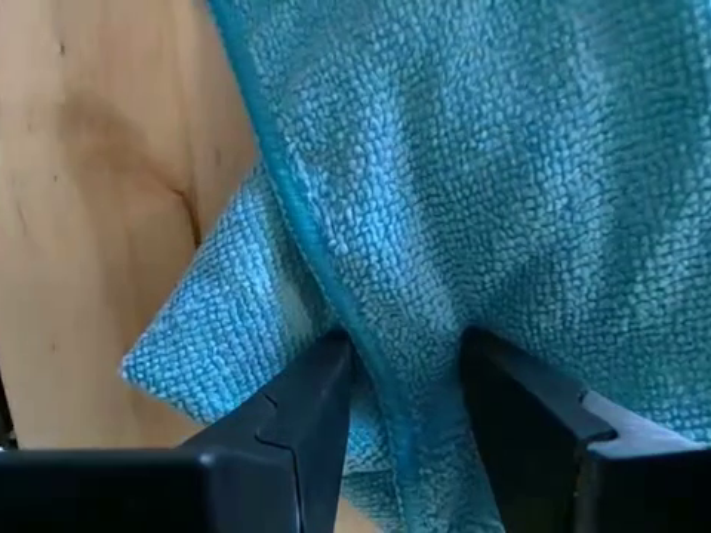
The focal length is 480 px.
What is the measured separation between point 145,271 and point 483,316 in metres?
0.075

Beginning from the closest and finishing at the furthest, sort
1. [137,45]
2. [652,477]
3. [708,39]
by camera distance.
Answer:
1. [652,477]
2. [708,39]
3. [137,45]

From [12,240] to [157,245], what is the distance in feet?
0.103

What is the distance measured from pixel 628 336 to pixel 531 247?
2.6cm

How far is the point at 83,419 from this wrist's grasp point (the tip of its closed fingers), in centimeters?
8.1

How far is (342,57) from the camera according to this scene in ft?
0.290

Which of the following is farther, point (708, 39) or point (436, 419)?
point (436, 419)

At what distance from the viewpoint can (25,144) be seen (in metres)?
0.104

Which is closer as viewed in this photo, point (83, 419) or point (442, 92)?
point (442, 92)

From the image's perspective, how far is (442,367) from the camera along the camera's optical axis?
101 mm

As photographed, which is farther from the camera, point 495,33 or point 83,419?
point 83,419

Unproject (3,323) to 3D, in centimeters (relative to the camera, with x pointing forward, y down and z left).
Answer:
(11.1, 1.3, 8.1)

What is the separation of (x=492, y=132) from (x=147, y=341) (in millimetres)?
78

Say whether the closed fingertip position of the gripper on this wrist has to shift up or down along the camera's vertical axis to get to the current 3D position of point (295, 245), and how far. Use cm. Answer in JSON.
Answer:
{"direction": "up", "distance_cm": 2.3}

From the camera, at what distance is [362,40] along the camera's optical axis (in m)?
0.088

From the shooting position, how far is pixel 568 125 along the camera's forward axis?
8.6 cm

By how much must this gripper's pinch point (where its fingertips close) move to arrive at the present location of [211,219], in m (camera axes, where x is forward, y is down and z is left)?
(0.001, -0.029, 0.046)

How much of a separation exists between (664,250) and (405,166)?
0.050 meters

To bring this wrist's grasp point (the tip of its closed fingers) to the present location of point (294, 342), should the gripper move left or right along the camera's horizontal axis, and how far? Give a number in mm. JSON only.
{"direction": "left", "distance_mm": 26}

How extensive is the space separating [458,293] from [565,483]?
0.042m

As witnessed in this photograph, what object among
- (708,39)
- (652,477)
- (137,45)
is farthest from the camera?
(137,45)

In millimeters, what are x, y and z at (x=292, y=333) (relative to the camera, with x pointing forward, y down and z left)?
(99, 14, 13)

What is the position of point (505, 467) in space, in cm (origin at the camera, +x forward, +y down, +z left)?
(8.2, 3.4, -2.6)

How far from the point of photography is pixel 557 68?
85 millimetres

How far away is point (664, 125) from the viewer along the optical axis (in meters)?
0.082

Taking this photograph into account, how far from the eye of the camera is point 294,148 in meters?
0.092

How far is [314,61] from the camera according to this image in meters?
0.090
